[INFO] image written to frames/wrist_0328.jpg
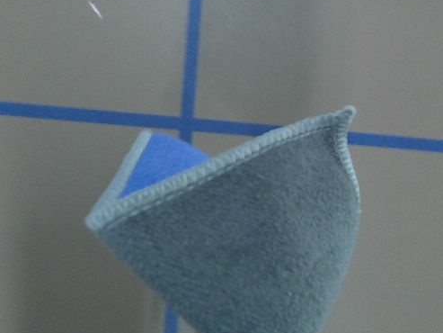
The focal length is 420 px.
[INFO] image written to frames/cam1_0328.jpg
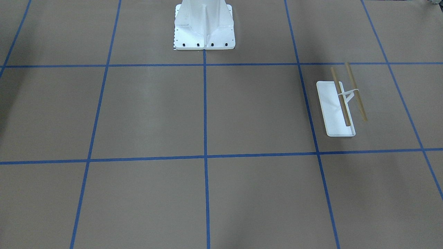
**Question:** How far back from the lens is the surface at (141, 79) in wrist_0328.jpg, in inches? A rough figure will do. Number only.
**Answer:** 12

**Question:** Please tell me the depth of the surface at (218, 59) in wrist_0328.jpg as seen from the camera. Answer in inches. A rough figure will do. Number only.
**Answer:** 12

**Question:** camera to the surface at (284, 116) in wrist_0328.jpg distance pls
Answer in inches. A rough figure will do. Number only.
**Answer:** 12

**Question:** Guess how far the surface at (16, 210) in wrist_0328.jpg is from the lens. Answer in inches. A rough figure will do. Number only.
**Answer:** 12

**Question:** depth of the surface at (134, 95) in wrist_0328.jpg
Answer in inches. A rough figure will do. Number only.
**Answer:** 12

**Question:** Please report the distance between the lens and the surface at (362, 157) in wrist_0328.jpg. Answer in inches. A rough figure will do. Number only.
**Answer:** 13

